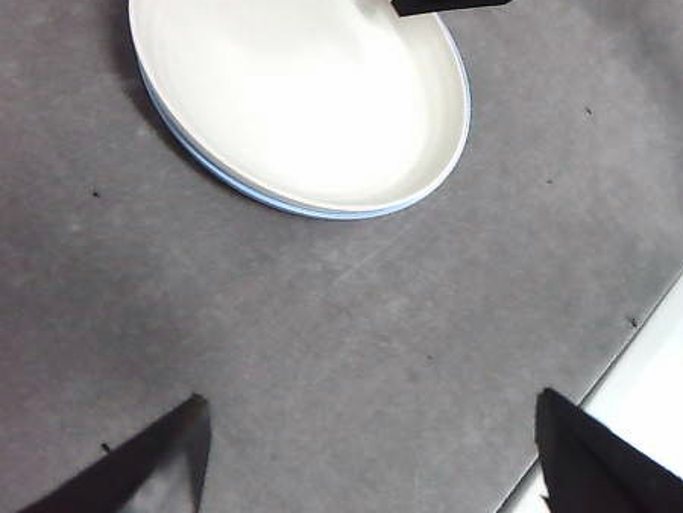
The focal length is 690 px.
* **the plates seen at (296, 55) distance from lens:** 420 millimetres
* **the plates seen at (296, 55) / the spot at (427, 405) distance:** 222 millimetres
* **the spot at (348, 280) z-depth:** 381 millimetres
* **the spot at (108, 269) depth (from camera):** 337 millimetres
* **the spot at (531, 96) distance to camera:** 486 millimetres
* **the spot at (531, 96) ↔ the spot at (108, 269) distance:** 314 millimetres
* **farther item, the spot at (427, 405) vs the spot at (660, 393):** The spot at (660, 393)
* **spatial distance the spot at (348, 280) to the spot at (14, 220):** 166 millimetres
